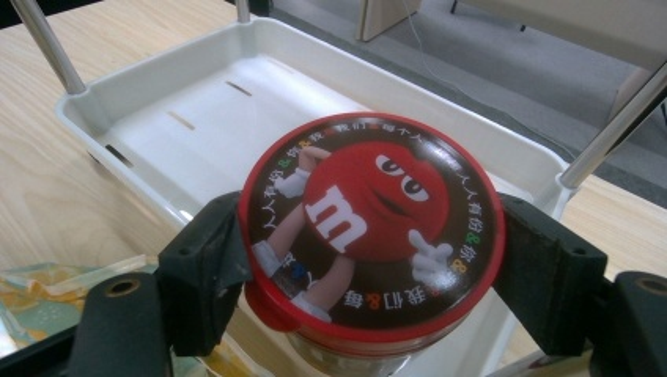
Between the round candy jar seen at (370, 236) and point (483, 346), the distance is 13.7 cm.
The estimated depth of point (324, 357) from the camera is 8.2 cm.
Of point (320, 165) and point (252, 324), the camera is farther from point (252, 324).
